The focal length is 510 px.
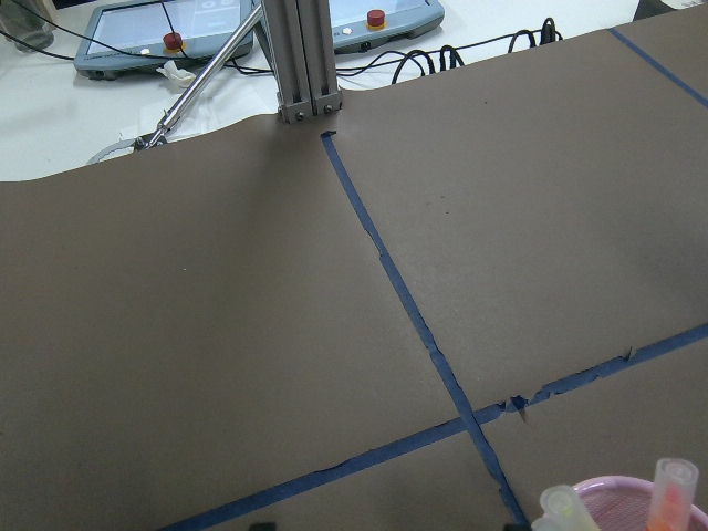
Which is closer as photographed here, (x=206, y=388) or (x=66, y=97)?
(x=206, y=388)

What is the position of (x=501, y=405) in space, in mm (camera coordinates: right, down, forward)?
(104, 97, 364)

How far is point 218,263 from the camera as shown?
464mm

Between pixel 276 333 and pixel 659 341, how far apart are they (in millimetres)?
294

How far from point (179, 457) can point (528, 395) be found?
24.9 cm

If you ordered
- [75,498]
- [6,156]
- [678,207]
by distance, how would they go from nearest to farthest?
[75,498]
[678,207]
[6,156]

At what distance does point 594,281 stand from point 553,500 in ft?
0.83

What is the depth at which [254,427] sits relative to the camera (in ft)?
1.21

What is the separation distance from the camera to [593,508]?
23.9cm

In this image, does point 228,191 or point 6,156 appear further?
point 6,156

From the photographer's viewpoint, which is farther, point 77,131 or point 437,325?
point 77,131

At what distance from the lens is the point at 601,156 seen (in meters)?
0.51

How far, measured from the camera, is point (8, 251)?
49.2 centimetres

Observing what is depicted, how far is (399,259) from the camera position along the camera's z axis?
452 mm

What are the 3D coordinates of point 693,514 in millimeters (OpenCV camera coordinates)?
(150, 109, 226)

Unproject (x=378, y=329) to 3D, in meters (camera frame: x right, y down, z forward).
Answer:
(0.019, 0.048, 0.410)

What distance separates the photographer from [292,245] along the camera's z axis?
1.545ft

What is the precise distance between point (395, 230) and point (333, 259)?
64mm

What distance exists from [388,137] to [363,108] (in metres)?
0.06

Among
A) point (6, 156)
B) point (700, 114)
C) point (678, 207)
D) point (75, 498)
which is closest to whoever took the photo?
point (75, 498)

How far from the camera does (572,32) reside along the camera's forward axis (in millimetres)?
840

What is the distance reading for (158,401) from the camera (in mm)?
386

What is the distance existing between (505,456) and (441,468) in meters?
0.04
